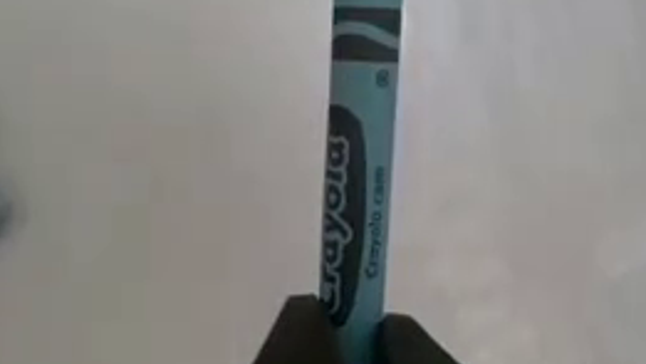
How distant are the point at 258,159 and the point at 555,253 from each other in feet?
0.391

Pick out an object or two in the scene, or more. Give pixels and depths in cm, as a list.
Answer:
- teal crayon [362,139]: 9.4 cm

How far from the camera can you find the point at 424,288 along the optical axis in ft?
0.999

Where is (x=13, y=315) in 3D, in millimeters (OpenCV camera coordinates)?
(-117, 51, 291)

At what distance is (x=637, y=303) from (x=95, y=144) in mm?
216

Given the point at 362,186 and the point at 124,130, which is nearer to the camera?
the point at 362,186

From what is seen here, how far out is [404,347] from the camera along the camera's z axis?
0.090m

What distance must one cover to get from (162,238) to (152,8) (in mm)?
86

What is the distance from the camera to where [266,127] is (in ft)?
0.977

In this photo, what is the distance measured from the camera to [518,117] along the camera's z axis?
305mm

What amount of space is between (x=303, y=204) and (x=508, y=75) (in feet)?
0.299

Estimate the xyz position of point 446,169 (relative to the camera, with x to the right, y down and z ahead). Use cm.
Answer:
(4.6, -0.4, 30.4)

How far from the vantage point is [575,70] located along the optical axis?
30.6cm

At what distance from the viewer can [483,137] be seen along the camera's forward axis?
304 mm

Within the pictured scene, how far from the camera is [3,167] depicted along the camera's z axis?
28.7cm

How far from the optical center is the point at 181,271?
297 mm

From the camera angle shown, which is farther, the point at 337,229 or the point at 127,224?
the point at 127,224
